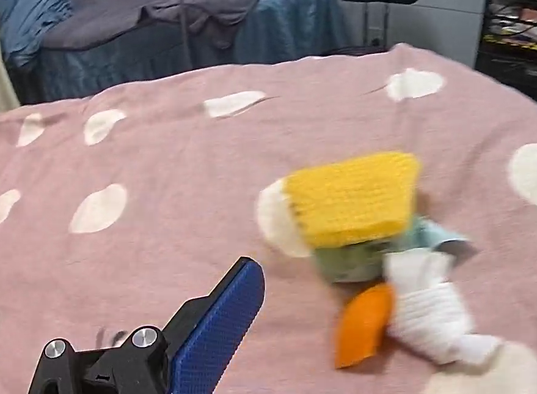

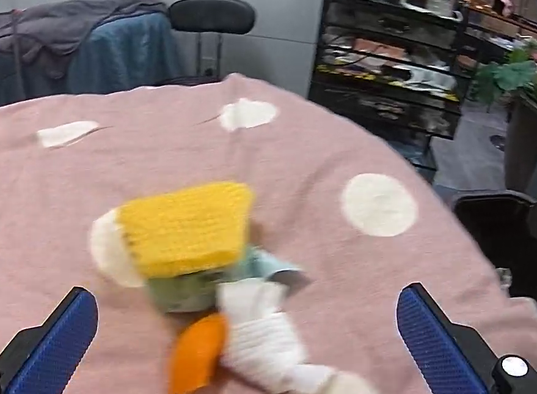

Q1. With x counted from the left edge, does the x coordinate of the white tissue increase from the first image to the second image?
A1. no

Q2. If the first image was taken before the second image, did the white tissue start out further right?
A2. yes

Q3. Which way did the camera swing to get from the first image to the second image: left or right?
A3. right

